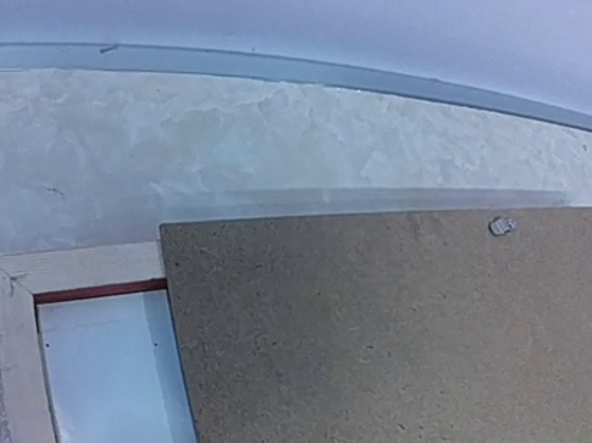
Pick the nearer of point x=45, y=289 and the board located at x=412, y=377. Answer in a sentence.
The nearer one is point x=45, y=289.
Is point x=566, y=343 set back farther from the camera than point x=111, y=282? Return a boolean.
True
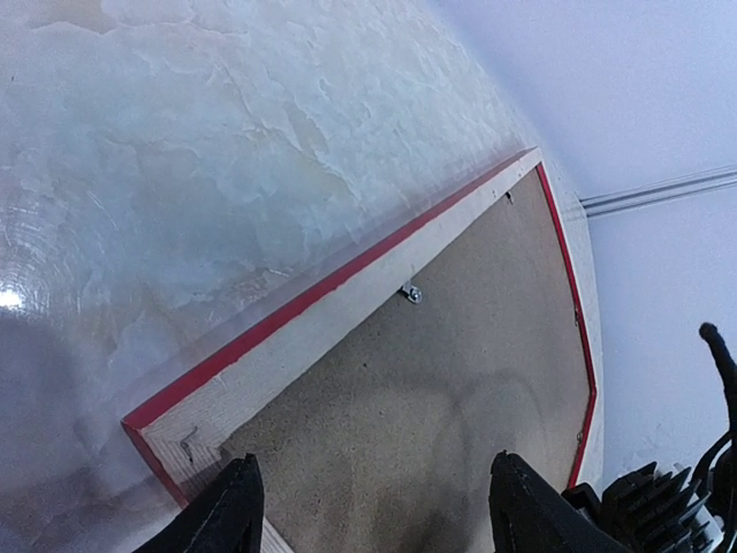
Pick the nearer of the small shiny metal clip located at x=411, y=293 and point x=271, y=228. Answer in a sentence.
The nearer one is point x=271, y=228.
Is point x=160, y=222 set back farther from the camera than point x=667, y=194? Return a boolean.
False
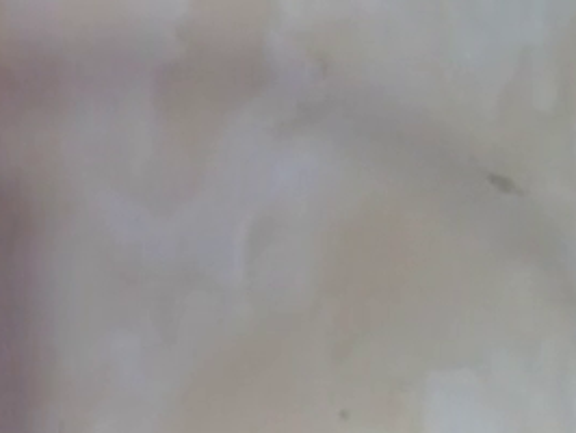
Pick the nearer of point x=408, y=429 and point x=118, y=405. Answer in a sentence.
The nearer one is point x=118, y=405.
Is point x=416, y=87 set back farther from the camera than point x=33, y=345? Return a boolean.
True
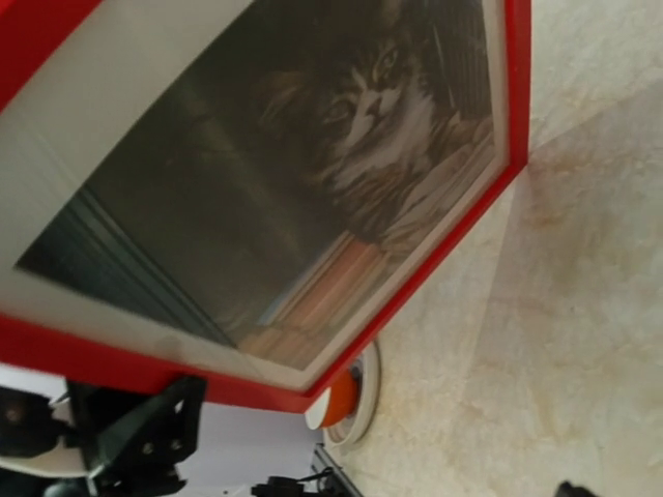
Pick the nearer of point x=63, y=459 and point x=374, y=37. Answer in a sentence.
The nearer one is point x=374, y=37.
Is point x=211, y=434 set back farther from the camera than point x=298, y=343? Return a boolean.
True
